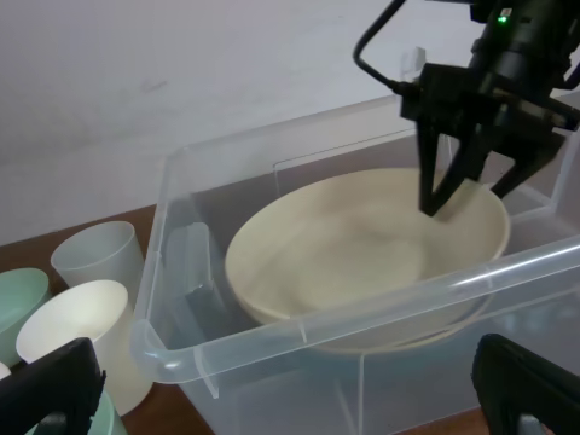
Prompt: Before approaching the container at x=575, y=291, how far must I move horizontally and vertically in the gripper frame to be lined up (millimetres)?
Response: 148 millimetres to the right, 51 millimetres down

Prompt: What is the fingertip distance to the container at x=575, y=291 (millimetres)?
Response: 183 millimetres

